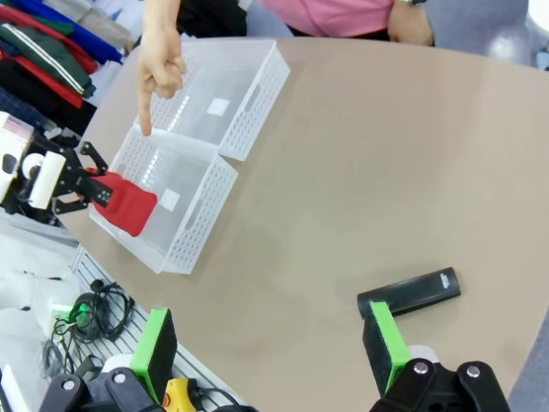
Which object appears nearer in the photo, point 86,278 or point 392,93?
point 392,93

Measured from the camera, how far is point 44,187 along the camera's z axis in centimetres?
40.4

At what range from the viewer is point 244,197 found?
1.911 feet

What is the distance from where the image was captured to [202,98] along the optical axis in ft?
2.398

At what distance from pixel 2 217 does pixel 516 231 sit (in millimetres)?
2431

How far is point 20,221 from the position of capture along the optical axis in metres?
1.939

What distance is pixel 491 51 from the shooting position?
4.405 ft

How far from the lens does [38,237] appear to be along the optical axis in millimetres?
1929

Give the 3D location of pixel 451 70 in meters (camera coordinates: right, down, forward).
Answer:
(0.263, -0.200, 0.461)

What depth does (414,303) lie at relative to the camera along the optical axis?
0.364 meters

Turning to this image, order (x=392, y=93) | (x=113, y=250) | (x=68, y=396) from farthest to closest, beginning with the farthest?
1. (x=113, y=250)
2. (x=392, y=93)
3. (x=68, y=396)

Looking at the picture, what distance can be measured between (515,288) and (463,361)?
10.2 cm

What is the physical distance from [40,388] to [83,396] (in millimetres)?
1271

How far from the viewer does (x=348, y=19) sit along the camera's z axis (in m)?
0.624

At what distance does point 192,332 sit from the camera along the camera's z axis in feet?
1.795

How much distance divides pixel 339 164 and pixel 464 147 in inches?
7.10

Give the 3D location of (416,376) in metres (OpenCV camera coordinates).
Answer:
(0.040, 0.048, 0.087)

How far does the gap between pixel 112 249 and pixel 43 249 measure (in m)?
1.514

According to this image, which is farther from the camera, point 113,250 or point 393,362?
point 113,250

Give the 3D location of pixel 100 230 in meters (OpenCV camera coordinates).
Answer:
(-0.413, 0.057, 0.782)

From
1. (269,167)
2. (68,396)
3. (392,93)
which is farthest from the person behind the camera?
(269,167)

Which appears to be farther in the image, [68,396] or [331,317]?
[331,317]

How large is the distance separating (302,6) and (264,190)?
377 millimetres
